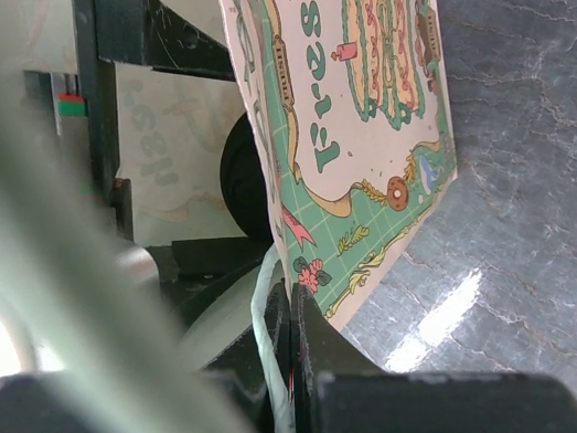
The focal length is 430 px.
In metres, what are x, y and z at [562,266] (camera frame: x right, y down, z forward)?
(0.200, 0.037, 0.308)

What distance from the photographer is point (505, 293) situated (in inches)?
12.94

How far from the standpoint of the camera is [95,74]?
0.404 ft

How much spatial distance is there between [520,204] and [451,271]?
7.3 cm

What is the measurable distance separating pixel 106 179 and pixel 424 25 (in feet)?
0.752

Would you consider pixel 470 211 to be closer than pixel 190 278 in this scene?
No

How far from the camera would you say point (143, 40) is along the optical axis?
0.124 metres

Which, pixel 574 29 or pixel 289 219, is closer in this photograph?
pixel 289 219

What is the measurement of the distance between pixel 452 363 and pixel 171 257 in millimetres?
261

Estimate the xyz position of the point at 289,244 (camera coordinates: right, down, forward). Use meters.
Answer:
(0.000, 0.010, 0.154)

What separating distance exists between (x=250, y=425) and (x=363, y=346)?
367 millimetres

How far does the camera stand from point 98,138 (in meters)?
0.132

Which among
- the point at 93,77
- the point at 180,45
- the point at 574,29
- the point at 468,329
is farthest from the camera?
the point at 468,329

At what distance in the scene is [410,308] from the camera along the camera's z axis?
367mm

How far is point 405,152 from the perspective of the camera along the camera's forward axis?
248mm

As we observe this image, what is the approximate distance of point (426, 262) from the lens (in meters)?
0.354

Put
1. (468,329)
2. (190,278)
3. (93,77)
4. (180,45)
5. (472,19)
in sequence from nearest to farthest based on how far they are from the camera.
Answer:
(93,77) → (180,45) → (190,278) → (472,19) → (468,329)

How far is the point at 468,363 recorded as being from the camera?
350 millimetres

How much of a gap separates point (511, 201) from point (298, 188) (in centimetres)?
22.6

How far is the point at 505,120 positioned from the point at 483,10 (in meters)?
0.080

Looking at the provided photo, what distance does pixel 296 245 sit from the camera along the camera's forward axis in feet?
0.516

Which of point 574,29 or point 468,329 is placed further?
point 468,329

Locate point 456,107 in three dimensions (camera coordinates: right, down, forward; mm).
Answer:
(127, -82, 326)
